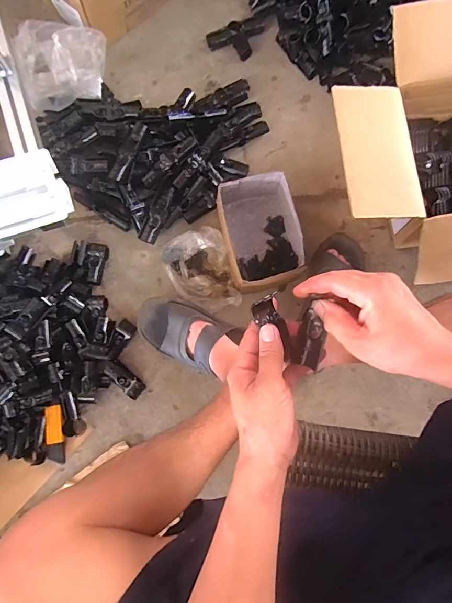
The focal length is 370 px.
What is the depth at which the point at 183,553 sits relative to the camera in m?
0.400

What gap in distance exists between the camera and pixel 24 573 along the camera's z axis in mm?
343

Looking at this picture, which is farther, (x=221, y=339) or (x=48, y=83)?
(x=48, y=83)

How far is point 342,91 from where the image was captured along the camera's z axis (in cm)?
67.6

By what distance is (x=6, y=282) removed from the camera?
2.363 feet

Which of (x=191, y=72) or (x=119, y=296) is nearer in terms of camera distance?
(x=119, y=296)

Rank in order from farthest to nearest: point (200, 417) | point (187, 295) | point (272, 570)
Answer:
point (187, 295) > point (200, 417) > point (272, 570)

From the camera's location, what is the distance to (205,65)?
0.891 m

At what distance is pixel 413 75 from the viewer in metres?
0.722

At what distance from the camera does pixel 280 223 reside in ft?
2.579

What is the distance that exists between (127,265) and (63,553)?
0.521m

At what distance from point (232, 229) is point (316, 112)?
13.51 inches

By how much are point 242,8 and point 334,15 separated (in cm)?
24.6

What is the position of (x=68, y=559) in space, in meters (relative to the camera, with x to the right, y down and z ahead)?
(-0.156, 0.257, 0.371)

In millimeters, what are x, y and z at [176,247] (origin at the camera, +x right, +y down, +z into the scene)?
(-99, -108, 749)

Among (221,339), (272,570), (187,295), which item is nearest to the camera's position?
(272,570)

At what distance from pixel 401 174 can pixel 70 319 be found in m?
0.657

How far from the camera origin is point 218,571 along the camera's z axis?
0.321 m

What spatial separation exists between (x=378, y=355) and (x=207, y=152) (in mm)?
575

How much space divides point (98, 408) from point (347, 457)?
0.449 m

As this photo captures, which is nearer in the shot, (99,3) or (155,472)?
(155,472)

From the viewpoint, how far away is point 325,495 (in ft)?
1.640

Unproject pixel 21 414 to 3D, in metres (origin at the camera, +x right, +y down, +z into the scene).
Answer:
(-0.366, 0.203, 0.667)
